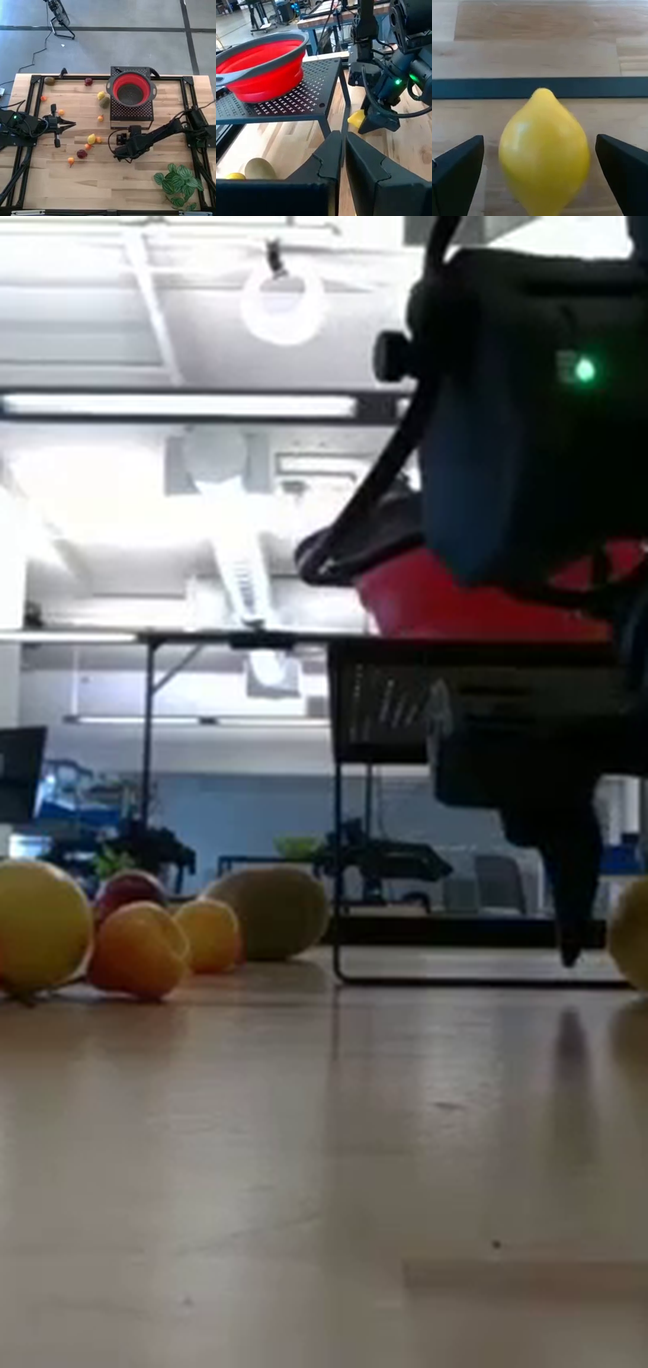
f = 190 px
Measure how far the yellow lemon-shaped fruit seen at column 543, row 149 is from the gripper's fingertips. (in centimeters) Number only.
3.1

